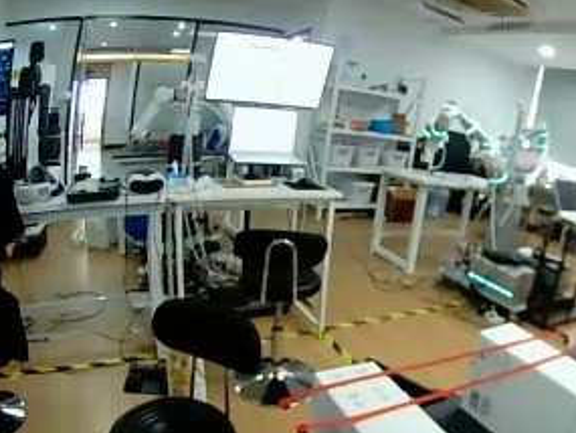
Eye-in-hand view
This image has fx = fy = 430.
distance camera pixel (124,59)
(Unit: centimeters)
521.5 centimeters
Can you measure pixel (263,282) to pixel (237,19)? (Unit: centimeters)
506.0 centimeters
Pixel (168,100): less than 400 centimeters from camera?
yes
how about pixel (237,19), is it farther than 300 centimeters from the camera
yes
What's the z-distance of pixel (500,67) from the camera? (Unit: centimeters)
546.9 centimeters
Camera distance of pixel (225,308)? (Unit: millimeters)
981 millimeters
